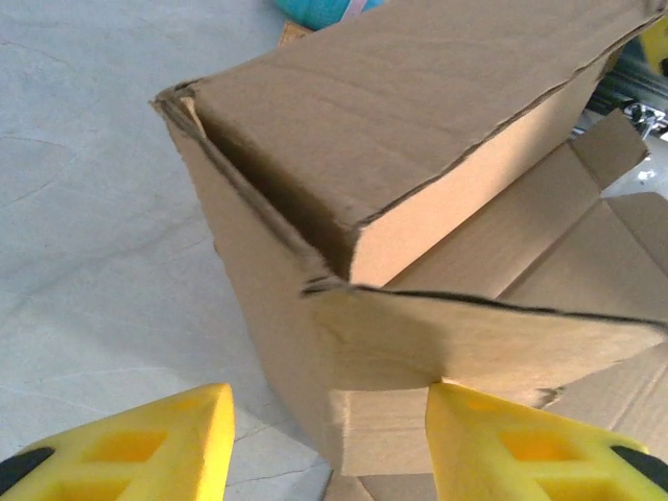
Input: how far away is point (80, 31) from the camera in this shot
[centimetres] Reply in plain English.
Output: Somewhere near 23.7 cm.
Input: Looking at this photo, what's the depth of point (18, 460) (centimetres)? Reply in plain English.
Output: 6.0 cm, roughly.
Input: Tell me the distance from the viewpoint to point (114, 385). [centimetres] Reply in plain English.
Output: The camera is 18.3 cm from point (114, 385).
Input: Distance, point (367, 76) to point (80, 31) (centimetres)? Reply in plain English.
Output: My estimate is 23.2 cm.
Input: Tell me how far into the scene point (190, 261) sits, measured from the camera. [centimetres] Reply in plain English.
Output: 21.3 cm.
